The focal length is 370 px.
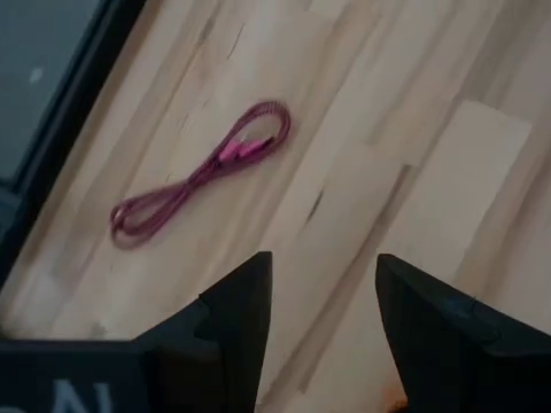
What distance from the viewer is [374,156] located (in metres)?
0.229

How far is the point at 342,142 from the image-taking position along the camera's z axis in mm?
237

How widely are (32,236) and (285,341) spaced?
224mm

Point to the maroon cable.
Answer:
[202,172]

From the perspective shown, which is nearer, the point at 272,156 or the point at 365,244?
the point at 365,244

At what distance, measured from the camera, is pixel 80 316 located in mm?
285

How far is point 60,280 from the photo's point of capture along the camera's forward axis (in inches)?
11.61

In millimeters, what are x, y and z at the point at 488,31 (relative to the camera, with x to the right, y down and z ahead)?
(129, -106, 216)

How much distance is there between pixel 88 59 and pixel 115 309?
7.52 inches

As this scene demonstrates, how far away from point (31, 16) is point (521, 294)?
0.426m

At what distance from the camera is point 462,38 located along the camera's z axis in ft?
0.723

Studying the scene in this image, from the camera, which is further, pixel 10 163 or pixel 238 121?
pixel 10 163

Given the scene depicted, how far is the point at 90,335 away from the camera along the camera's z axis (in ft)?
0.920

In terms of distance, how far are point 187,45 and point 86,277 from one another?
0.627 ft

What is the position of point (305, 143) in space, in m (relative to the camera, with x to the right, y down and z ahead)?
(0.020, -0.041, 0.244)

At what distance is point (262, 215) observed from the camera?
248 mm

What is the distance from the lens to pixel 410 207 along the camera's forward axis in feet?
0.717

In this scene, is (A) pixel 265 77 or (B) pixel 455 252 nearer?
(B) pixel 455 252
